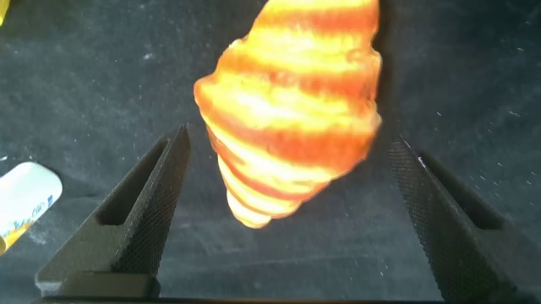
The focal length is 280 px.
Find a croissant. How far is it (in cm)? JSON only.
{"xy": [291, 106], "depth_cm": 9.9}
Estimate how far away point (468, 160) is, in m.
0.15
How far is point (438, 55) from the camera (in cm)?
12.1
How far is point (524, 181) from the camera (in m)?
0.15
